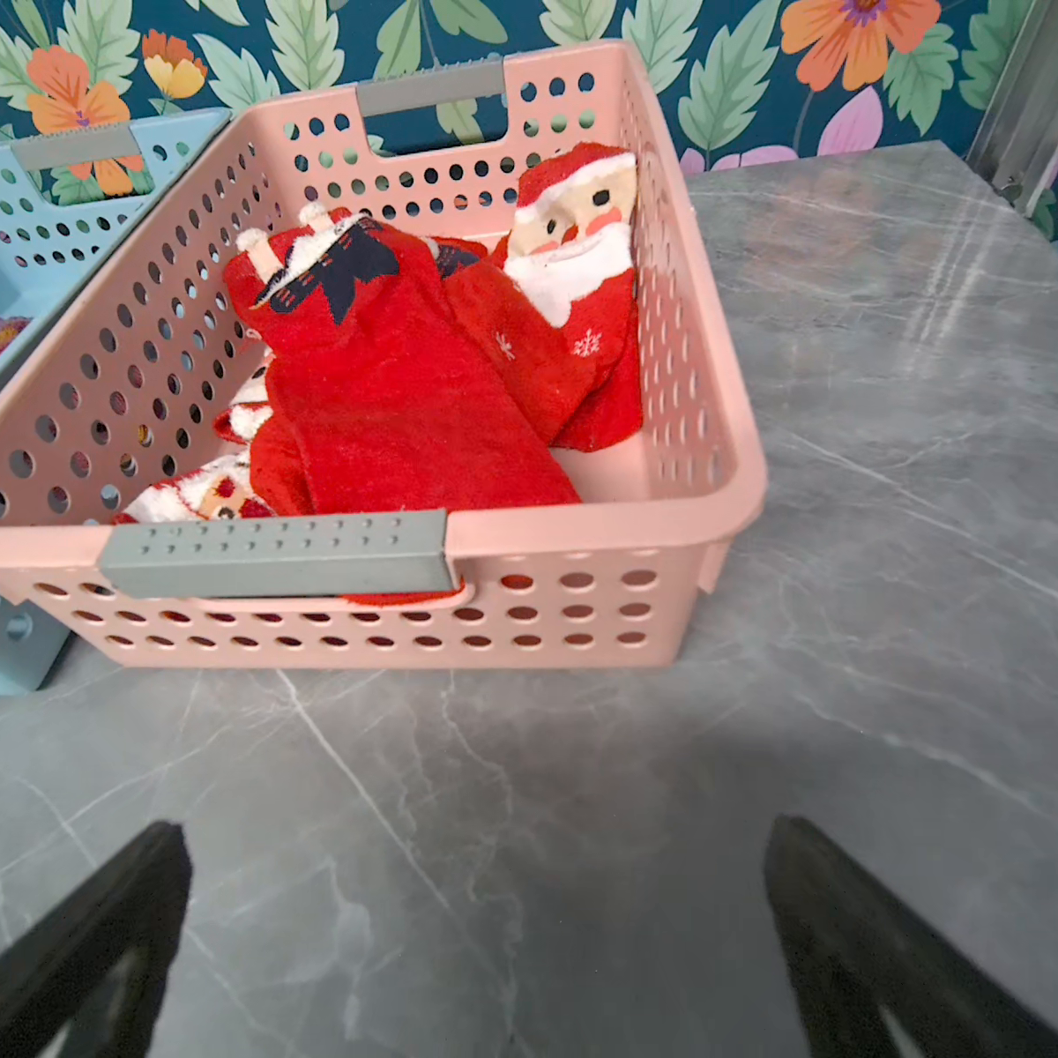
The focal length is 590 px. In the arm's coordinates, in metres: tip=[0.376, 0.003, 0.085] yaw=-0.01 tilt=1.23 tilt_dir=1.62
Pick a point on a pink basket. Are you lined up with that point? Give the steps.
Pink basket: pixel (583, 582)
Spot straight below the gripper: (508, 950)
Offset right in the image ~ 0.026 m
Offset up in the image ~ 0.062 m
Image right, in the arm's axes = (cos(yaw), sin(yaw)) = (cos(-0.01), sin(-0.01)) = (1.000, -0.010)
Image up, in the arm's axes = (-sin(yaw), cos(yaw)) = (0.010, 1.000)
Move = offset right * image right + offset up * image up = 0.026 * (1.000, -0.010) + 0.062 * (0.010, 1.000) = (0.027, 0.062) m
New position = tip + move = (0.376, 0.003) + (0.027, 0.062) = (0.403, 0.065) m
Length of the move = sqrt(0.027**2 + 0.062**2) = 0.068 m
Lined up (within 0.02 m)? 0.068 >= 0.02, so no
